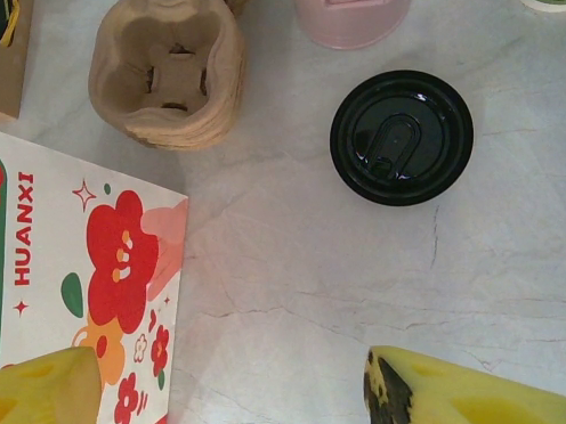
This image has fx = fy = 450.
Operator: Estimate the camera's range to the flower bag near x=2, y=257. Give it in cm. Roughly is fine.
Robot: 19 cm
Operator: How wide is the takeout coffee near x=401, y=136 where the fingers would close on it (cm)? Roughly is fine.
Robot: 9 cm
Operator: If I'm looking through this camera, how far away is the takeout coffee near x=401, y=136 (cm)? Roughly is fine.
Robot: 31 cm
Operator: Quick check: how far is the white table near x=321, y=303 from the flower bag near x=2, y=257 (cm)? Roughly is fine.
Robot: 23 cm
